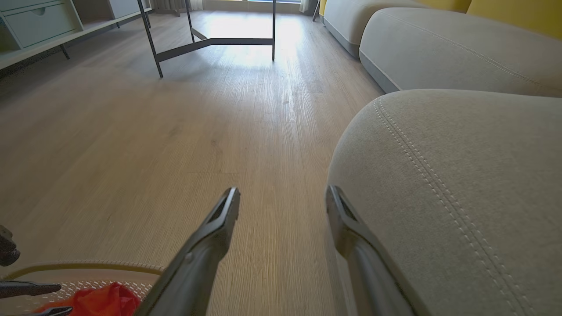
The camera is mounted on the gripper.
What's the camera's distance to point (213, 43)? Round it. 54 in.
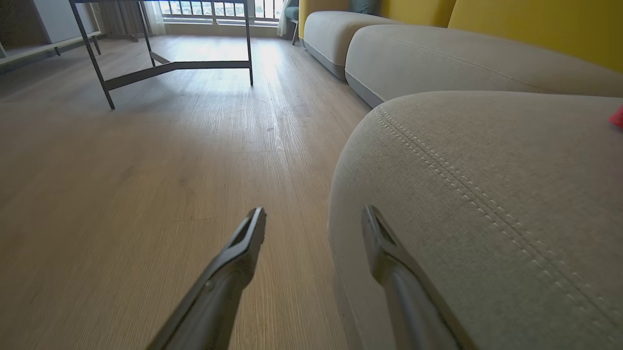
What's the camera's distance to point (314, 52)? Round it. 77 in.
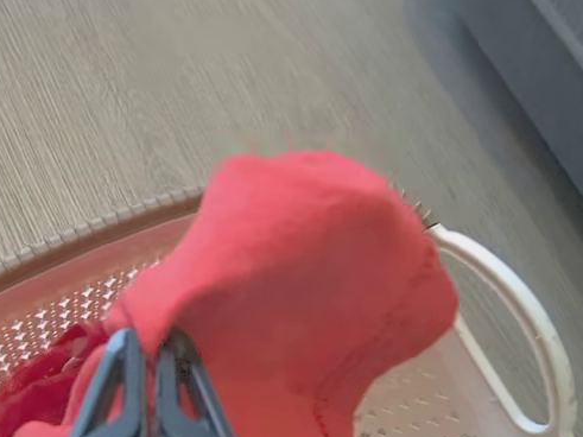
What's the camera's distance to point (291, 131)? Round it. 19 in.
